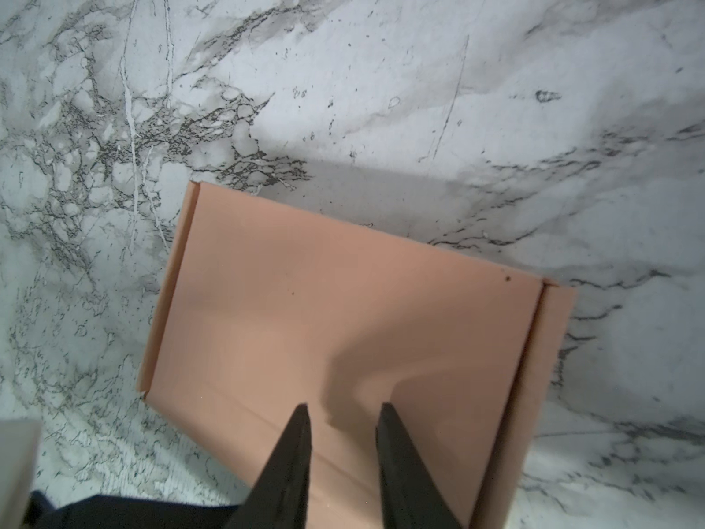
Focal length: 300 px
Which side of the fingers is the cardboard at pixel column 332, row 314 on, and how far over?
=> 0.6 centimetres to the left
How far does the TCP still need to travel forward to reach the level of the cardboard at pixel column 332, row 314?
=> about 3.1 centimetres
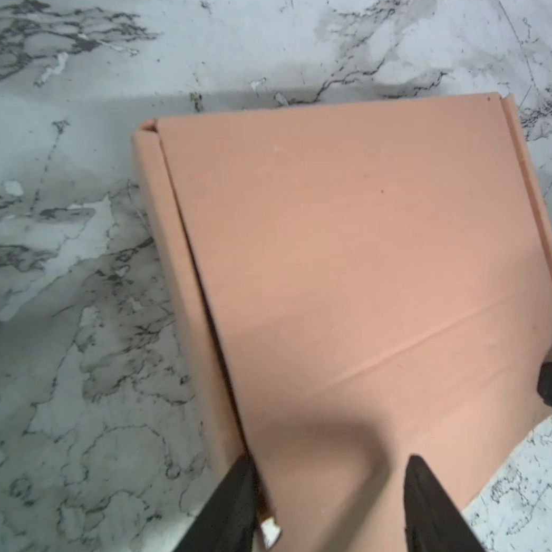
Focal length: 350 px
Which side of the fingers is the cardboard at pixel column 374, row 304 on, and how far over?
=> 1.4 centimetres to the right
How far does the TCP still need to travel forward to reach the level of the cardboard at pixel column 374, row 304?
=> about 2.5 centimetres
